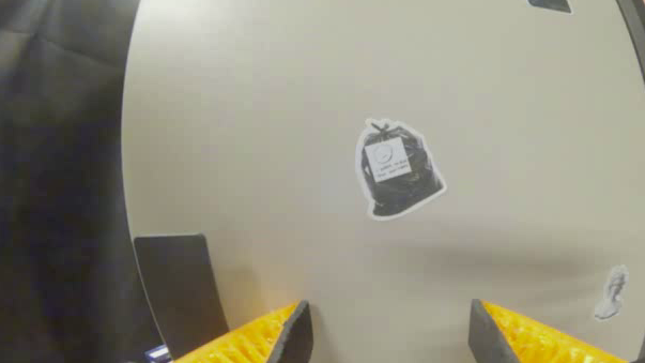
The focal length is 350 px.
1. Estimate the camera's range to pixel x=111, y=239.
0.679 metres
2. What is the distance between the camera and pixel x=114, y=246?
0.682 metres
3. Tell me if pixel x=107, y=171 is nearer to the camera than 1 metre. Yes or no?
yes
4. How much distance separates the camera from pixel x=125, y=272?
0.694 metres
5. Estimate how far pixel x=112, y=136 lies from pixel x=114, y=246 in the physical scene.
0.276 metres
